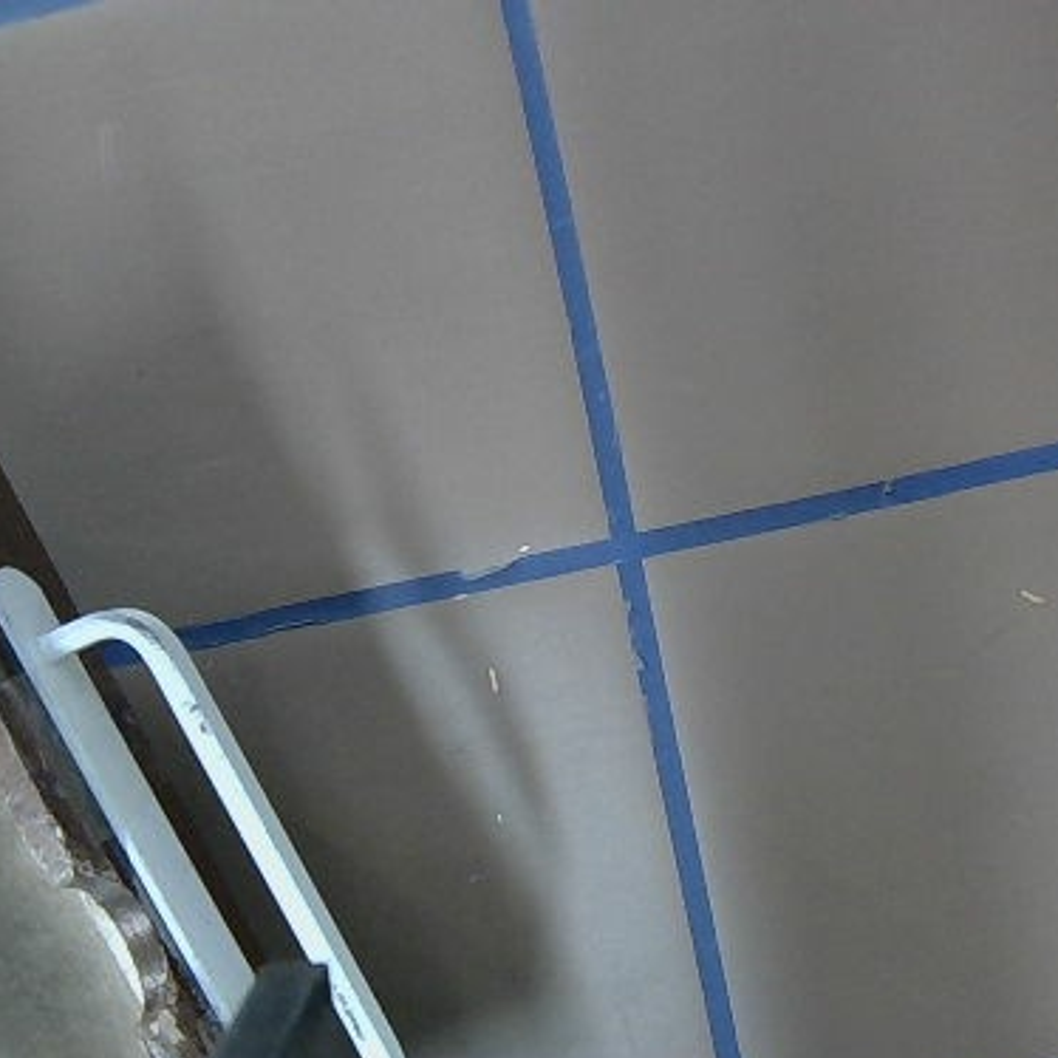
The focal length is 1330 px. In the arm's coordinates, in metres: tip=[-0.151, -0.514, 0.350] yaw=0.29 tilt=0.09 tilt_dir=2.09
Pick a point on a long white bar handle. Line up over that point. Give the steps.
Long white bar handle: at (46, 643)
Where the gripper would land: (695, 665)
Offset right in the picture ≈ -0.173 m
Offset up in the picture ≈ 0.026 m
Picture right, in the arm's axes = (cos(yaw), sin(yaw)) = (cos(0.29), sin(0.29)) = (0.958, 0.286)
Picture up, in the arm's axes = (-sin(yaw), cos(yaw)) = (-0.286, 0.958)
Move = offset right * picture right + offset up * picture up = -0.173 * (0.958, 0.286) + 0.026 * (-0.286, 0.958) = (-0.173, -0.025) m
Target = tip + move = (-0.151, -0.514) + (-0.173, -0.025) = (-0.324, -0.539) m
Distance to move = sqrt((-0.173)^2 + (-0.025)^2) = 0.175 m
Lined up already (within 0.02 m)? 0.175 >= 0.02, so no
